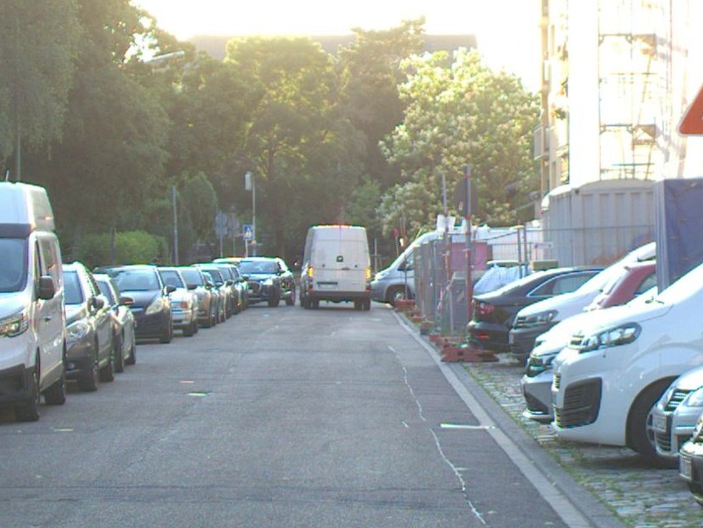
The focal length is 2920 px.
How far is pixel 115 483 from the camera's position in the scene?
67.6ft

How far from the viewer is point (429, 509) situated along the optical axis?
18983 mm

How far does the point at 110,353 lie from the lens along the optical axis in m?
34.9

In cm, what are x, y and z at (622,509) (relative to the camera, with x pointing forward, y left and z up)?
(1913, -178, -160)

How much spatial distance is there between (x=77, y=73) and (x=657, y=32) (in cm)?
1761

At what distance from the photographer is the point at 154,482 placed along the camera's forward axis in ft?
67.8

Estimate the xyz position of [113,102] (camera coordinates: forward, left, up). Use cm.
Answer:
(7693, 626, 422)

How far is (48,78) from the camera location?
62998 mm

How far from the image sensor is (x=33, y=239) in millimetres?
29700

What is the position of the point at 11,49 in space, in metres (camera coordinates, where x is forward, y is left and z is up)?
(63.03, 7.32, 4.58)

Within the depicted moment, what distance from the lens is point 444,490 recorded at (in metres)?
20.6

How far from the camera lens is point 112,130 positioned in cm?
7689

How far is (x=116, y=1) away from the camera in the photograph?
77976 millimetres
